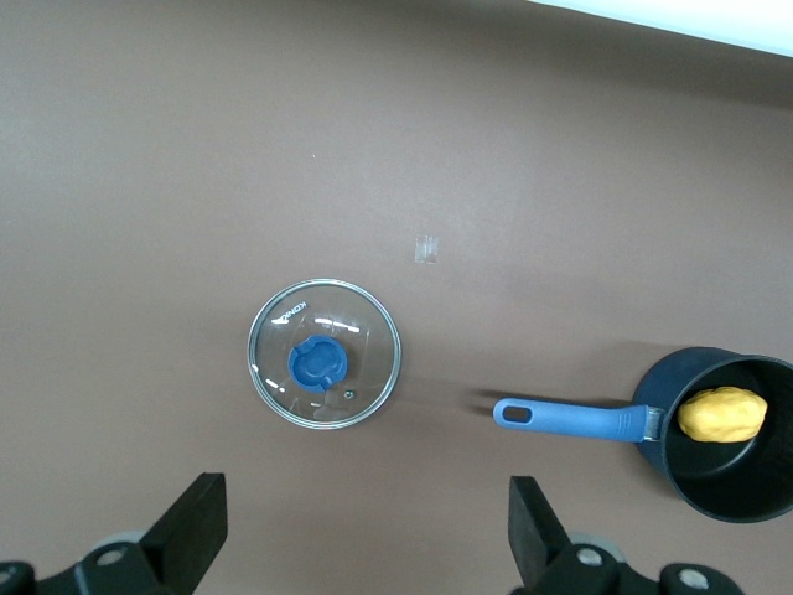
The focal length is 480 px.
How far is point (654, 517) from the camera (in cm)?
55.8
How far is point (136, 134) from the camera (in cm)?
52.2
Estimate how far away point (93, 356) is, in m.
0.544
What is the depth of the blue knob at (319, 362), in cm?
49.6
